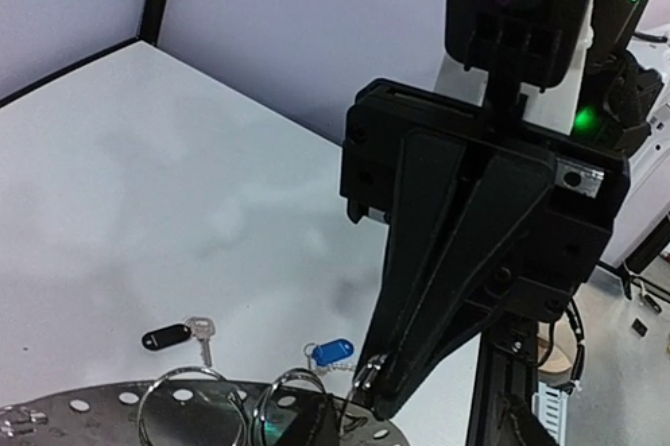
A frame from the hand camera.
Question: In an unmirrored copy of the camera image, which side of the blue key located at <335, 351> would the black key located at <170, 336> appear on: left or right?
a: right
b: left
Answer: b: left

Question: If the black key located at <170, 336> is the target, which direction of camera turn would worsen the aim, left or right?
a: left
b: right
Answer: b: right

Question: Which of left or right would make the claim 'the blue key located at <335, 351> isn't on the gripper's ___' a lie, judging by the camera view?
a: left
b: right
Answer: a: left

